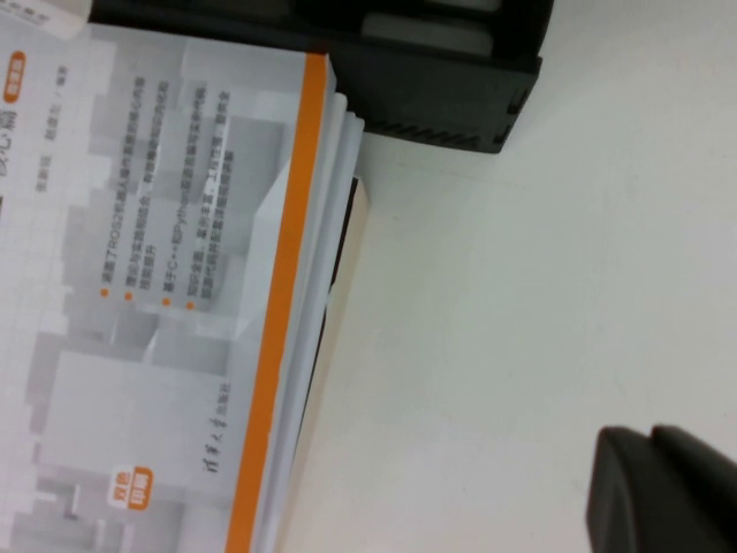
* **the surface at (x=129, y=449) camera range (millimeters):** 248
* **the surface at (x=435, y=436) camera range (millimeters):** 317
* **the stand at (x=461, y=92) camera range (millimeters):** 258
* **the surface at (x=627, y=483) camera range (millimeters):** 97
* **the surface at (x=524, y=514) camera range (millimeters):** 312
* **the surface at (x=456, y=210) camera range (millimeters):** 326
